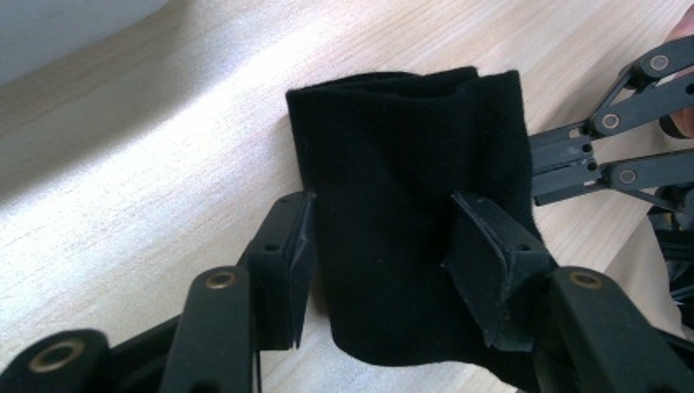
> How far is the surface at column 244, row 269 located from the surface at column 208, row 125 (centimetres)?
6.6
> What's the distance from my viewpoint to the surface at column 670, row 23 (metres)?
0.221
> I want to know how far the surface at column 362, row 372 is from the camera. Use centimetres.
13.3
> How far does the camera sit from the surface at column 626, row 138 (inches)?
7.8
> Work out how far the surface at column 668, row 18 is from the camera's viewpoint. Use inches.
8.7
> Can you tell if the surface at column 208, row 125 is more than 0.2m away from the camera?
No
